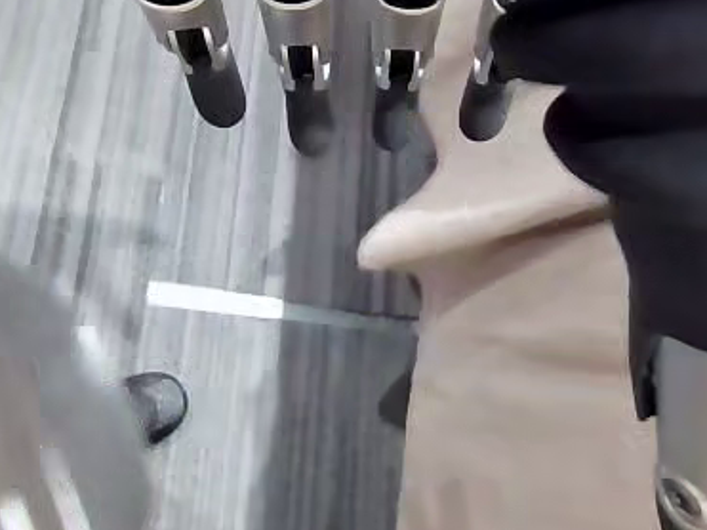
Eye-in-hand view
Taking depth into account, the short white strip at (227, 298) and the grey striped carpet floor at (4, 109) are 270mm apart.
Taking depth into account, point (214, 496) and point (563, 21) are 572mm apart.
Taking depth into account, point (105, 168) and point (305, 124) are 460mm apart.
